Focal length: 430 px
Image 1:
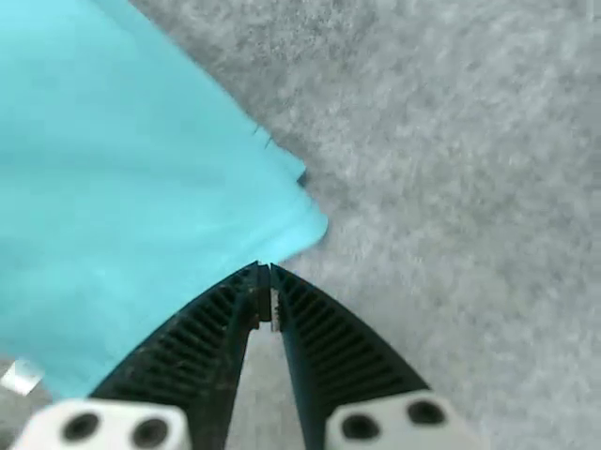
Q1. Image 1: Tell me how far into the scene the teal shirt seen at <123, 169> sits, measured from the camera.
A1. Roughly 17.7 centimeters.

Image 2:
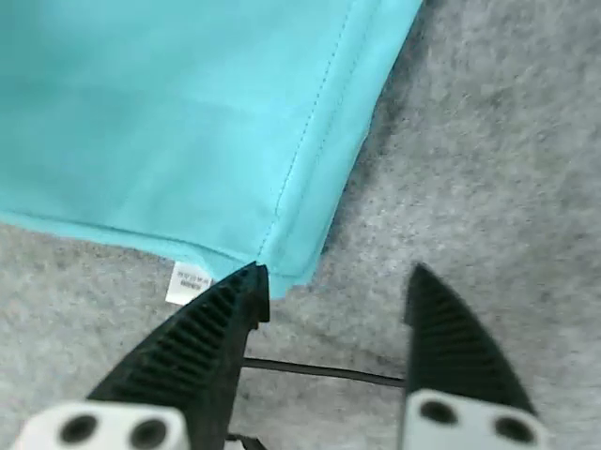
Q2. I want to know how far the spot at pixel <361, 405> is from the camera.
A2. The camera is 19.5 centimeters from the spot at pixel <361, 405>.

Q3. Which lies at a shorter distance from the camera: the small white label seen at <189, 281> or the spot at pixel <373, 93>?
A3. The spot at pixel <373, 93> is closest.

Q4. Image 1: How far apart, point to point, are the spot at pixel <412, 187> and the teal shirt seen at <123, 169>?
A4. 12.2 centimeters

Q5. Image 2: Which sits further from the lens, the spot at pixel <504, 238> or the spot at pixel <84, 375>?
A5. My answer is the spot at pixel <84, 375>.

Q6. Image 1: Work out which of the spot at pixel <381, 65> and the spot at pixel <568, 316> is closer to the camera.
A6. The spot at pixel <381, 65>.

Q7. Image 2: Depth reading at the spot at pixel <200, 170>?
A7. Depth: 15.9 centimeters.

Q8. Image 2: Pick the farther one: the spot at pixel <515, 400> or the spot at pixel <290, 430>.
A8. The spot at pixel <290, 430>, it's more distant.

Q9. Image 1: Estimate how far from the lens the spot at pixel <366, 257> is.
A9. About 19.7 centimeters.

